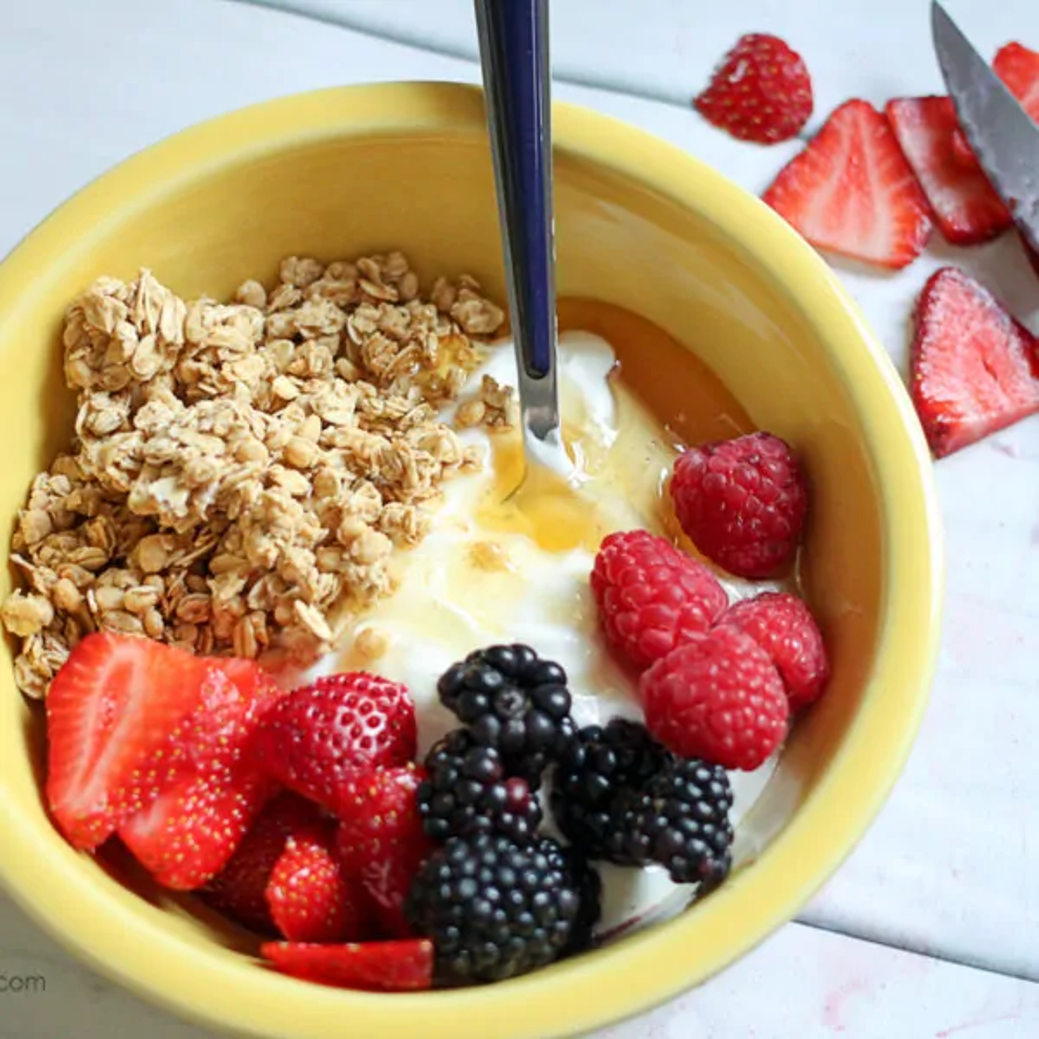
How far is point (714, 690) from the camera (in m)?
0.297
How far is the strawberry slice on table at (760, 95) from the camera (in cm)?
40.8
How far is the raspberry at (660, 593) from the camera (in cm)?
31.6
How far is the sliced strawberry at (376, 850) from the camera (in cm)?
29.6
